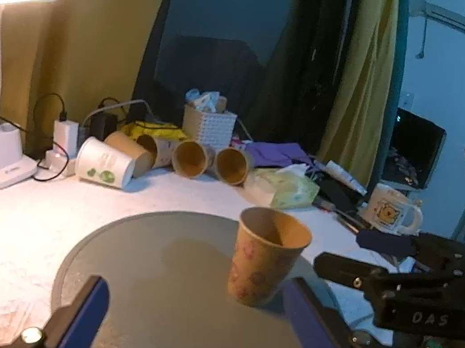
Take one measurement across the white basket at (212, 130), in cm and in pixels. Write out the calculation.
Physical size ≈ 12.3 cm
Edge pixels: (182, 124), (232, 133)
Size in pixels = √((232 − 182)² + (133 − 124)²) = 51 px
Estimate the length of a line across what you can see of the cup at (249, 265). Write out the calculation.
Physical size ≈ 10.7 cm
Edge pixels: (229, 295), (285, 213)
Size in pixels = √((285 − 229)² + (295 − 213)²) = 99 px
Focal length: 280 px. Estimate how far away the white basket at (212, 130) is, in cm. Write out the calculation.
Distance from the camera = focal length × physical size / size in pixels = 280 × 12.3 / 51 = 67.5 cm
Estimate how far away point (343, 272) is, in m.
0.195
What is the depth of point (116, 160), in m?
0.422
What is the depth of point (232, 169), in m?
0.570
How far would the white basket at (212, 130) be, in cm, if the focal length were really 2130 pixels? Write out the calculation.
Distance from the camera = focal length × physical size / size in pixels = 2130 × 12.3 / 51 = 513.7 cm
